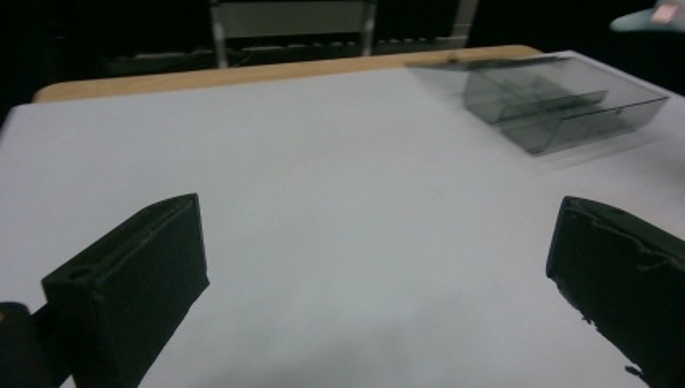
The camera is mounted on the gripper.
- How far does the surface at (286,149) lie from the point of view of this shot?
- 31.6 cm
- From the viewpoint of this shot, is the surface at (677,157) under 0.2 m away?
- nope
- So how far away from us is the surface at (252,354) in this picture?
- 17.6 cm
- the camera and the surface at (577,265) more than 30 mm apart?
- yep
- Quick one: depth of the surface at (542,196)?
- 29.7 cm
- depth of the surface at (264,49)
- 208.3 cm
